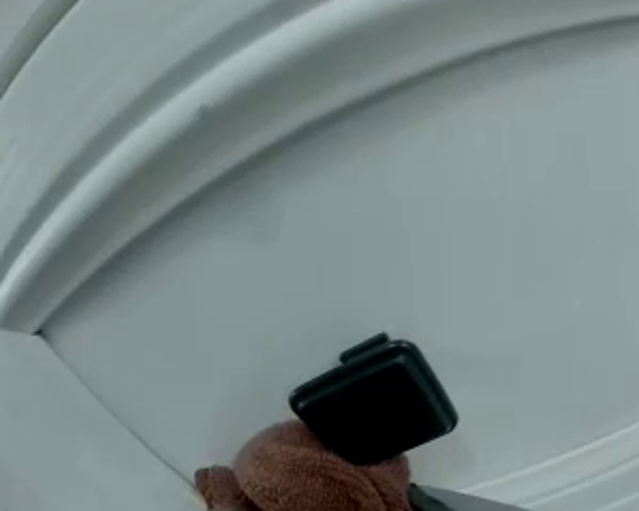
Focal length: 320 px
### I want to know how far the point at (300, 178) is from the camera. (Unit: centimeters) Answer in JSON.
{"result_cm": 6.4}

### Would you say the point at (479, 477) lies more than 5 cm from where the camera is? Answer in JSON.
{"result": true}

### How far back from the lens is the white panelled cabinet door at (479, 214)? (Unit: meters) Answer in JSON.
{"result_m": 0.062}

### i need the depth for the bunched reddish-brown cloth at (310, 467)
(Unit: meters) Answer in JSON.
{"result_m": 0.076}

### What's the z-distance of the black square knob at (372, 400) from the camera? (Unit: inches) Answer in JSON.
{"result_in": 2.4}

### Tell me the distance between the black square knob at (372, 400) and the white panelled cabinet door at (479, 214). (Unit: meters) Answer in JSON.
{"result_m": 0.045}

